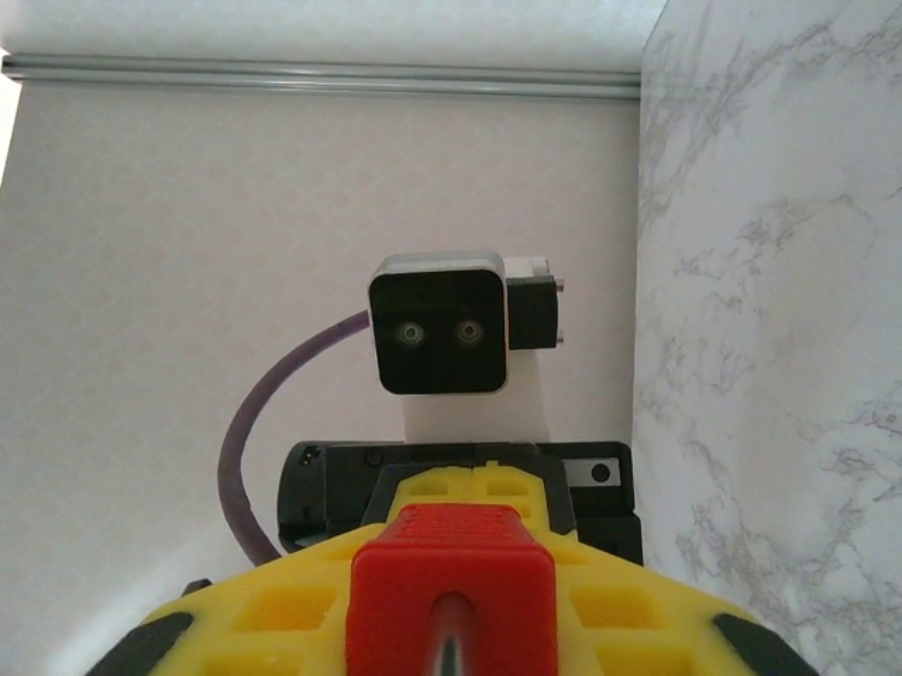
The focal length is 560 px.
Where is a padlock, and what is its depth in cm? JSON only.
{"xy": [448, 592], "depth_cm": 5.7}
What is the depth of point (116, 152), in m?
0.83
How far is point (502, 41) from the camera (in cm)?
73.3
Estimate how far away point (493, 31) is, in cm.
71.4
